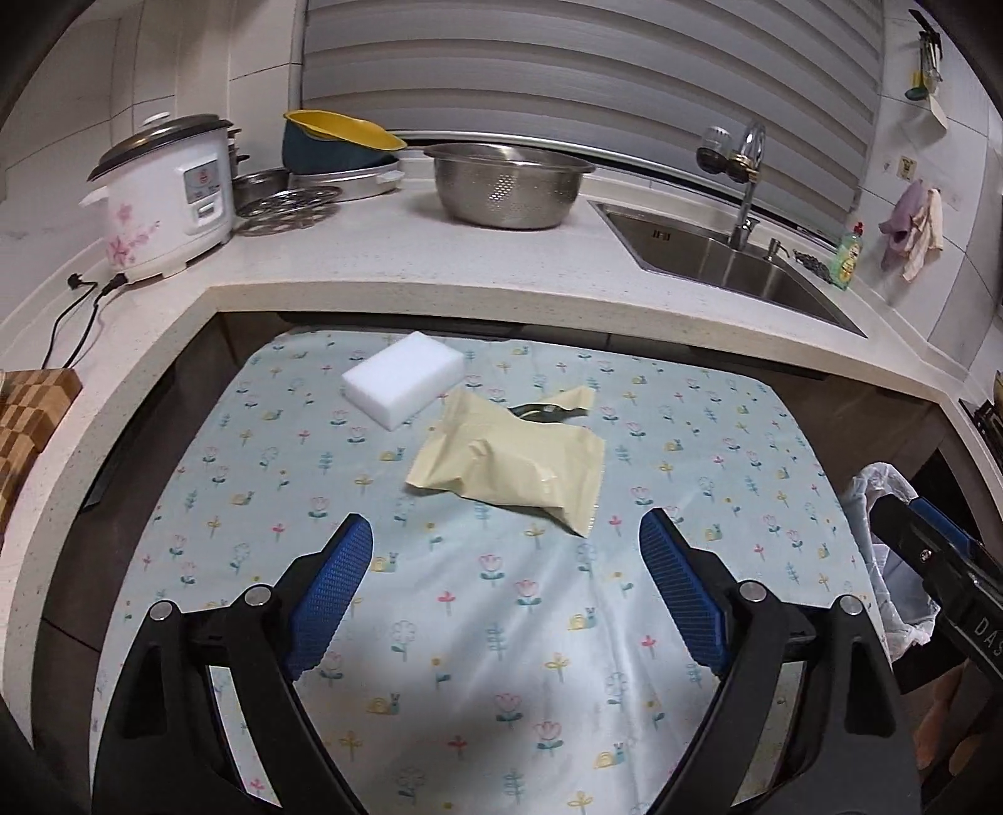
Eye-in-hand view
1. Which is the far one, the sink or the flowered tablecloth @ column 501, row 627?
The sink
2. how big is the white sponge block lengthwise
10.4 cm
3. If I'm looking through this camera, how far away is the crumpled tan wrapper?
26.8 cm
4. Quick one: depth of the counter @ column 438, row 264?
41.6 cm
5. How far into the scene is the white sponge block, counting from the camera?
33.2 cm
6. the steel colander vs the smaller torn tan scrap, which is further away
The steel colander
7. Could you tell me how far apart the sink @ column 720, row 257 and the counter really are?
75.1 cm
